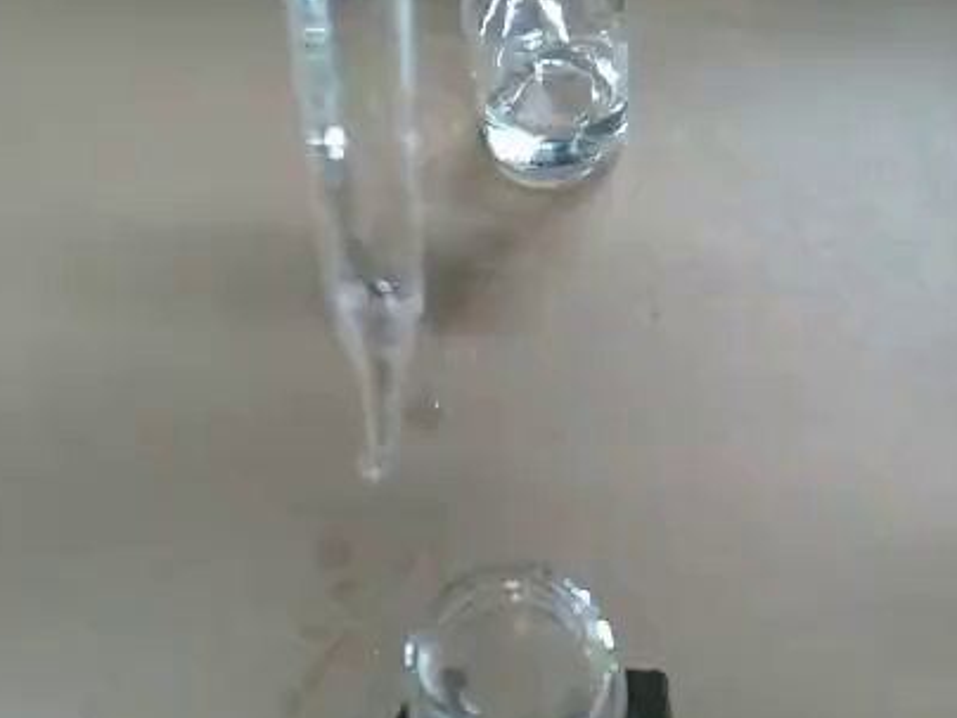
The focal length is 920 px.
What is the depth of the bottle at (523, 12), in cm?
30.7
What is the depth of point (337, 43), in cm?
38.7
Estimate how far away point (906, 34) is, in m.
0.38
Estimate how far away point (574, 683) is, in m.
0.13
